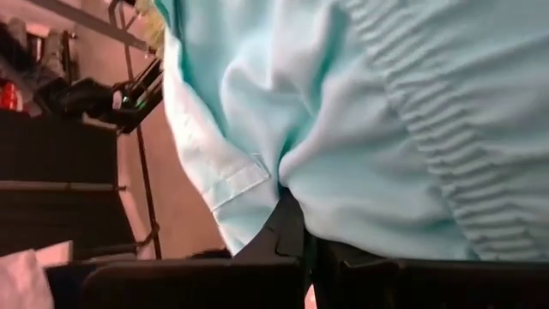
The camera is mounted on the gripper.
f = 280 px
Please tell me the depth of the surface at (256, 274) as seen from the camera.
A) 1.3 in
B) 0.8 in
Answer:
A
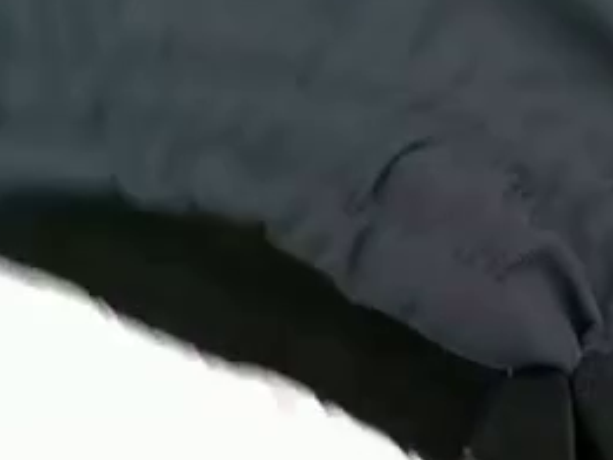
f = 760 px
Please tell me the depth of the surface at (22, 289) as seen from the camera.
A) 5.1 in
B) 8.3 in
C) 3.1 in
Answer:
B
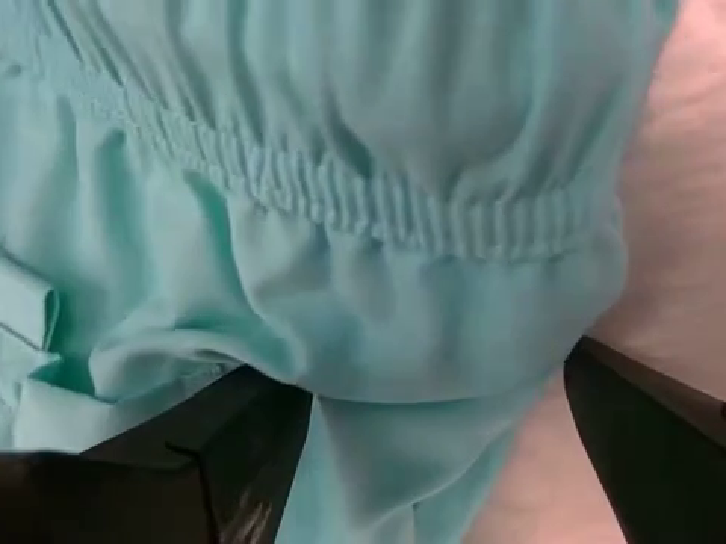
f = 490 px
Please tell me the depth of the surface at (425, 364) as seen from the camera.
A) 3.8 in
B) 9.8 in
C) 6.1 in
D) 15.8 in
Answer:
A
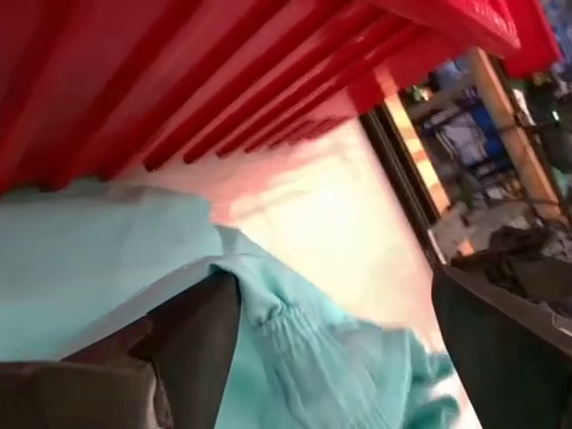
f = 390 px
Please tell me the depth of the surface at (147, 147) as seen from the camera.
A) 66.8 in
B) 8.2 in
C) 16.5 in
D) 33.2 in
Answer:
B
